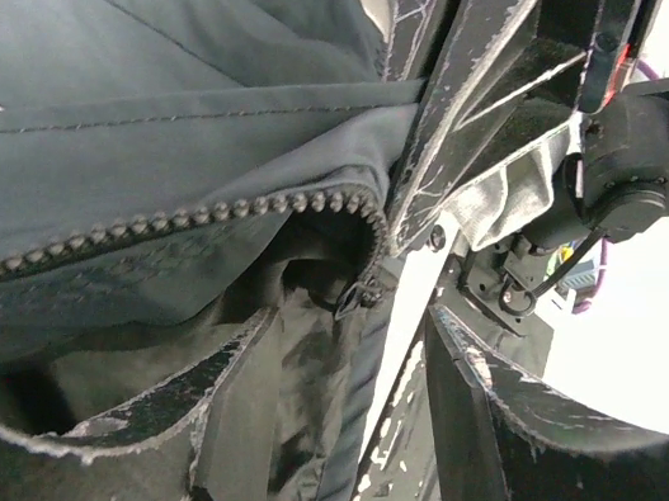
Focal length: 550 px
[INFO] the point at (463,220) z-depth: 37cm
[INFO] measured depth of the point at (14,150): 13cm
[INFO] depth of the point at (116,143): 13cm
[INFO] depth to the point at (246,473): 10cm
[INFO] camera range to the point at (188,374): 10cm
